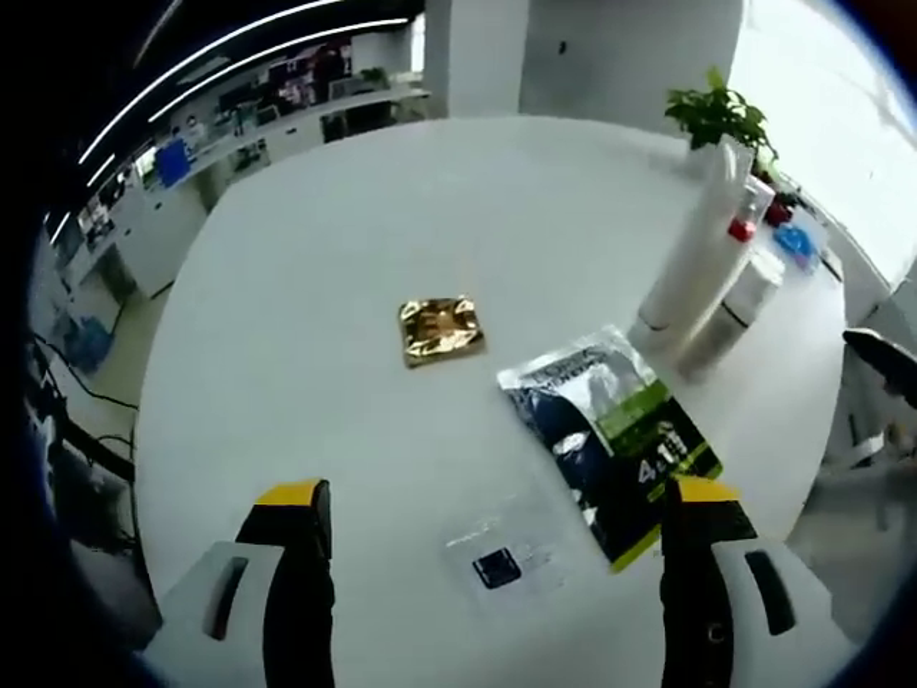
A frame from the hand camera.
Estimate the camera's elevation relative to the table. It's 188 millimeters up.
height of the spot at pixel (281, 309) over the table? It's 0 millimeters up.
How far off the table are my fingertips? The tips are 57 millimeters up.
